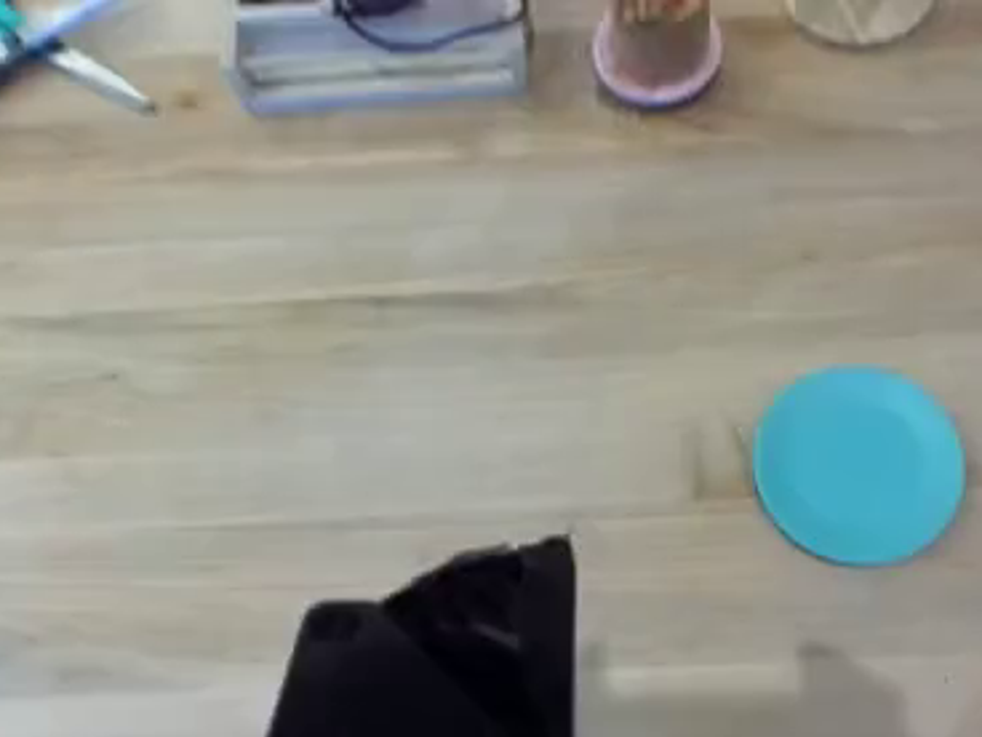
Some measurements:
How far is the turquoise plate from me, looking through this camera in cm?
53.9
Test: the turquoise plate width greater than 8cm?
yes
